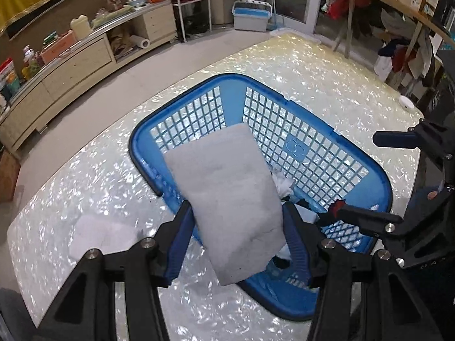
the grey cloth at <220, 171> → the blue plastic basket at <329, 168> length ... 178 mm
the blue plastic basket at <329, 168> range from camera ... 233 mm
the grey cloth at <220, 171> width (real) ... 50 mm
